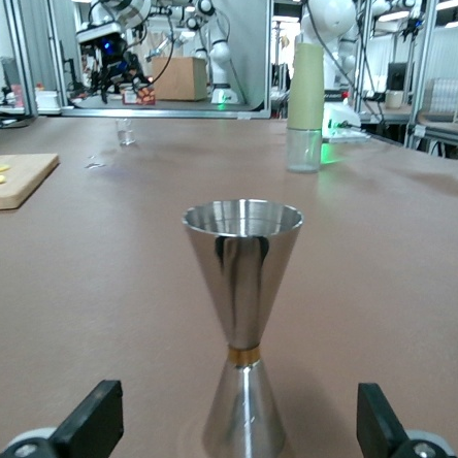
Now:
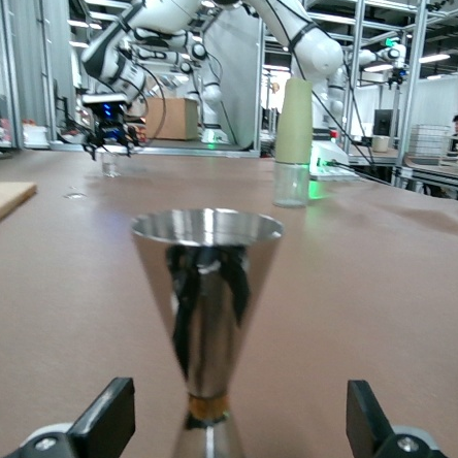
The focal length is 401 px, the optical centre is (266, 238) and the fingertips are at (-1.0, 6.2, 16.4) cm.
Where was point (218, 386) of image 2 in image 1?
[251, 339]
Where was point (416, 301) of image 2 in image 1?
[421, 265]
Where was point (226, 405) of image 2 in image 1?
[258, 355]
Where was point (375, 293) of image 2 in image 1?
[384, 257]
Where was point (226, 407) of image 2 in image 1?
[258, 357]
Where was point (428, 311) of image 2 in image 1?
[432, 273]
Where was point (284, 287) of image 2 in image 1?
[299, 252]
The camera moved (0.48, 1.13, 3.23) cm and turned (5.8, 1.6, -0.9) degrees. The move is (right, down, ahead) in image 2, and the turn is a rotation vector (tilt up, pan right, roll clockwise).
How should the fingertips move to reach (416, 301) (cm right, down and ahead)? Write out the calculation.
Same point in image 1: (421, 265)
Lens distortion: small
Corrected for the turn = (421, 265) rotated by (-5.8, -1.6, 0.9) degrees = (409, 308)
Shift in x = 409 - 416 = -7 px, too small to triangulate
Depth by eye ≈ 36.6 cm
Right of the camera = (x - centre x) · depth / focal length = (416 - 266) · 36.6 / 401 = 13.7 cm
Down from the camera = (y - centre y) · depth / focal length = (301 - 238) · 36.6 / 401 = 5.8 cm
Offset = (right, down, depth) - fingertips = (13.7, 5.8, 36.6) - (-1.0, 6.2, 16.4) = (14.7, -0.4, 20.2) cm
Is that point where the fingertips would close? no
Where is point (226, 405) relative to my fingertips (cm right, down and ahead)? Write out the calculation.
Same point in image 1: (258, 355)
Lens distortion: small
Corrected for the turn = (258, 355) rotated by (-5.8, -1.6, 0.9) degrees = (244, 400)
Shift in x = 244 - 226 = 18 px
Pixels from centre = 244 - 266 = -22 px
Depth = (focal length · move right - pixels from centre · move ahead) / shift = (401 · 0.48 - (-22) · 3.23) / 18 = (192.48 - (-71.06)) / 18 = 263.54 / 18 = 14.6 cm
Right of the camera = (x - centre x) · depth / focal length = (226 - 266) · 14.6 / 401 = -1.5 cm
Down from the camera = (y - centre y) · depth / focal length = (405 - 238) · 14.6 / 401 = 6.1 cm
Offset = (right, down, depth) - fingertips = (-1.5, 6.1, 14.6) - (-1.0, 6.2, 16.4) = (-0.5, -0.1, -1.8) cm
Is that point where the fingertips would close? yes
